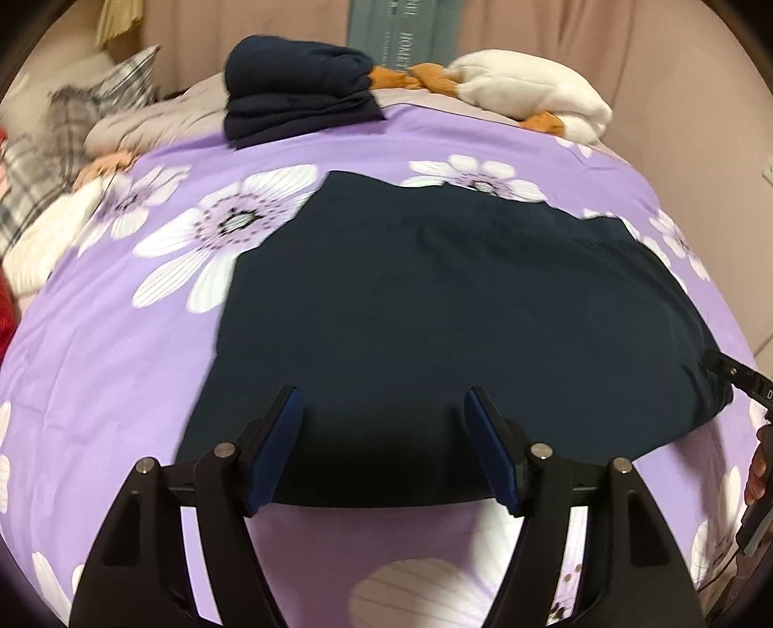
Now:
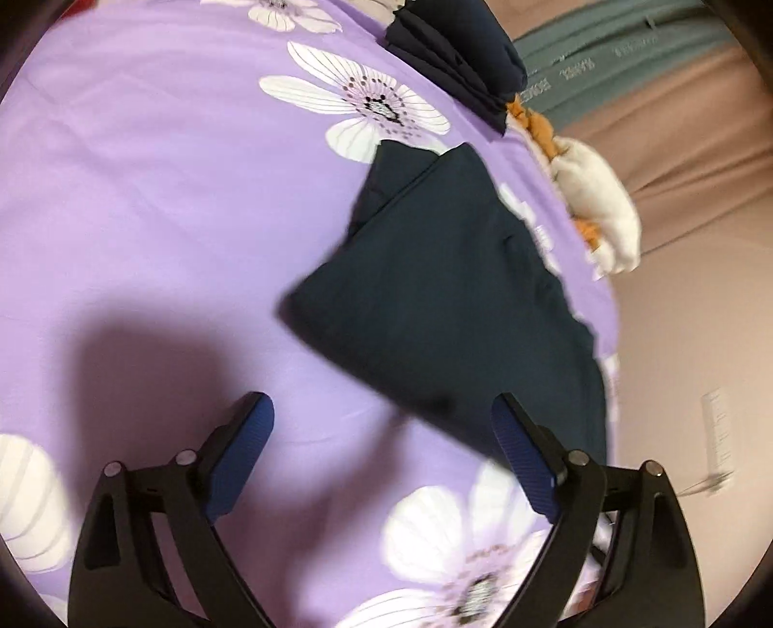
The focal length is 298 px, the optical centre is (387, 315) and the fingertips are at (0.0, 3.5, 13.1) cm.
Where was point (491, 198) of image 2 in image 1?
[379, 198]
